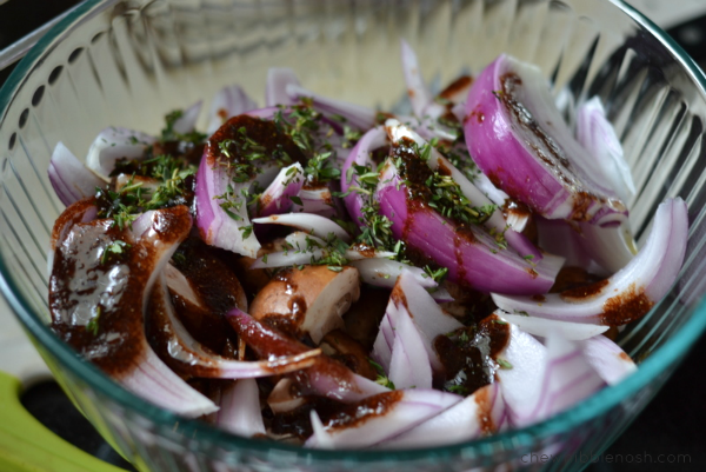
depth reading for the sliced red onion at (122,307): 274 mm.
